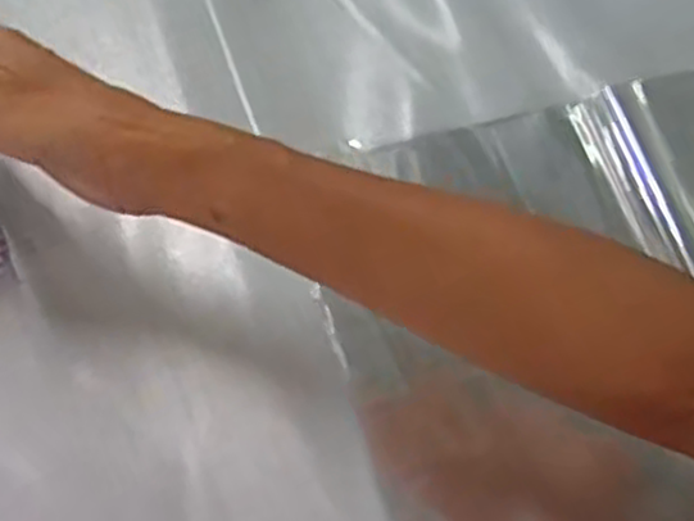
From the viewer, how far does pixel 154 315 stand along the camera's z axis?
452mm

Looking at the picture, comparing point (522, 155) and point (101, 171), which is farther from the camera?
point (522, 155)

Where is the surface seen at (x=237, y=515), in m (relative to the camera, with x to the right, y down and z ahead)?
(-0.051, 0.118, 0.437)

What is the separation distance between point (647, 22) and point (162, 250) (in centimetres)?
31.8

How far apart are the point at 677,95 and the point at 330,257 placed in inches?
10.19

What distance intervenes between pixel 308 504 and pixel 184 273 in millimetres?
125

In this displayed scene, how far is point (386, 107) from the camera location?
0.502 metres

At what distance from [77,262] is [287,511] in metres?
0.156

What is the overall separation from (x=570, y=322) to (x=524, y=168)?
0.189 meters

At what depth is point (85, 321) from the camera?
0.450m

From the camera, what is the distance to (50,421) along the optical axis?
0.440 meters

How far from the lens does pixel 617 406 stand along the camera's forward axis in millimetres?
342

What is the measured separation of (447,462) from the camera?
1.502 feet

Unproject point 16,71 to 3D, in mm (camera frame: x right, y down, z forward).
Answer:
(-125, -71, 340)

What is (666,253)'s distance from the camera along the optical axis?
49.9 cm

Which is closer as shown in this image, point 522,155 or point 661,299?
point 661,299

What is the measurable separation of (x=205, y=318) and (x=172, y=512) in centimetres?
9.1

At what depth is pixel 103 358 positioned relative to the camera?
17.62 inches

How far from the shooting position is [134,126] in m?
0.339

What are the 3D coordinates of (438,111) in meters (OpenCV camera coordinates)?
(0.050, -0.083, 0.508)
